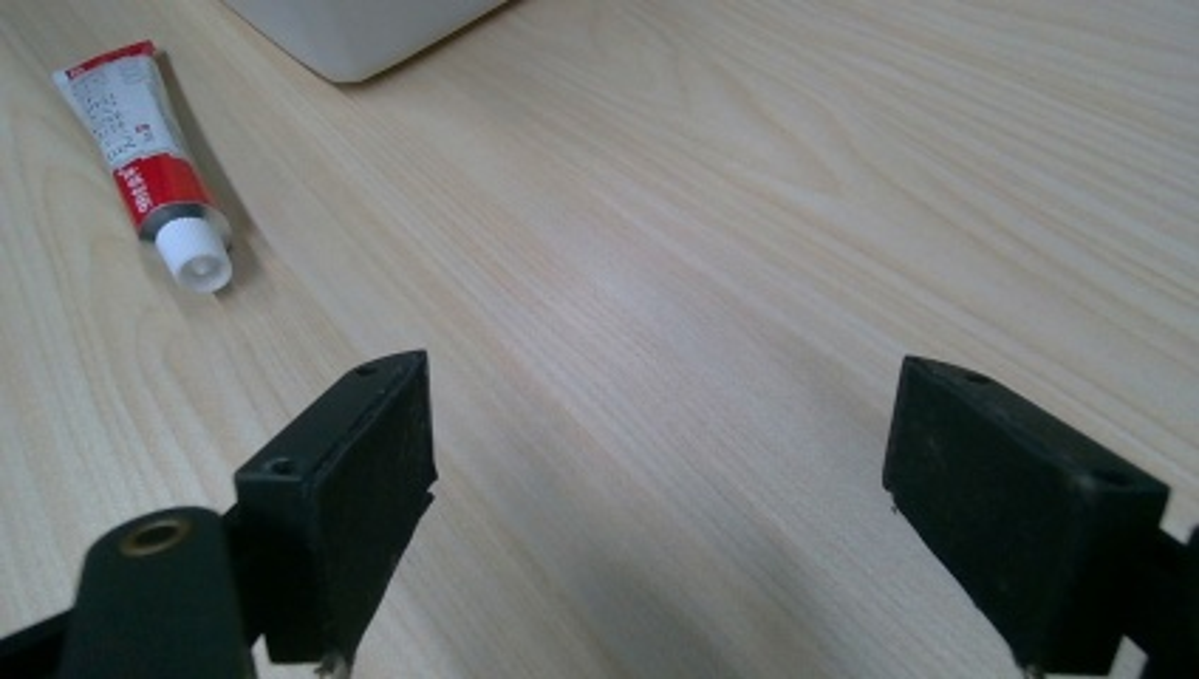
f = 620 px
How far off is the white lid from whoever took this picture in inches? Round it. 6
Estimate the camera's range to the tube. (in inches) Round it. 8
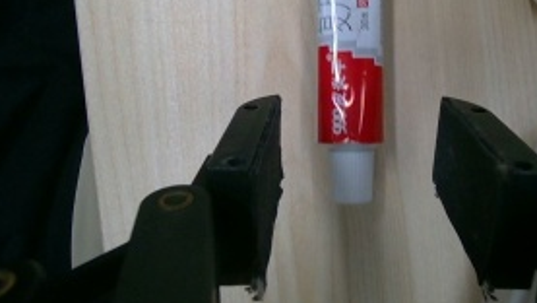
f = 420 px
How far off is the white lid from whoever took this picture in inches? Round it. 5
